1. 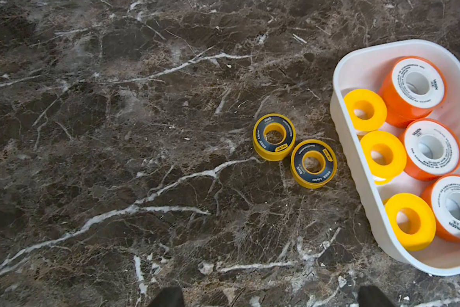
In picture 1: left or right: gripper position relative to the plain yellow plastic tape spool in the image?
left
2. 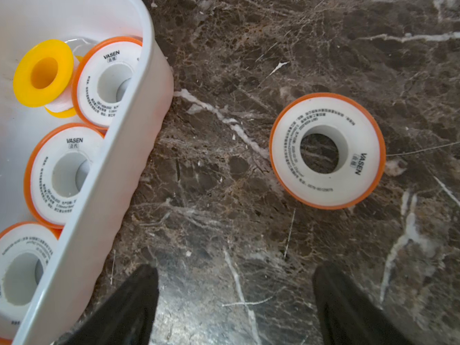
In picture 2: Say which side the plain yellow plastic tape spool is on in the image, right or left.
left
